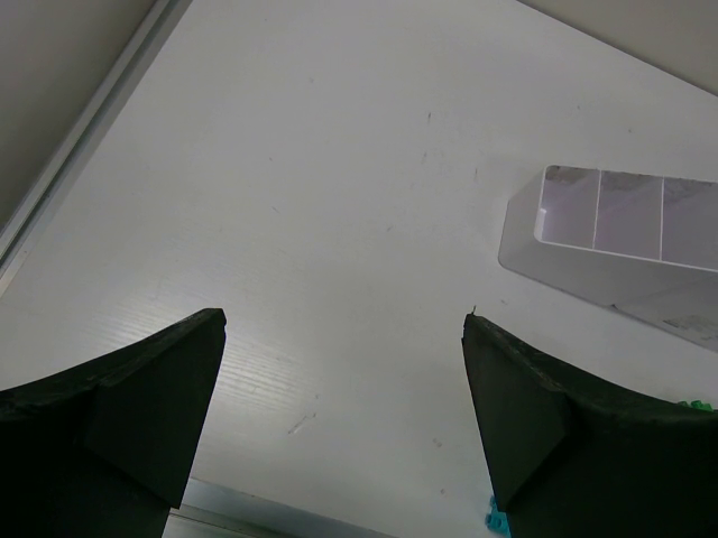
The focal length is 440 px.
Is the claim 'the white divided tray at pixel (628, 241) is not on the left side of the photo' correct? yes
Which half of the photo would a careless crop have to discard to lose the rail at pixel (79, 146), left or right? left
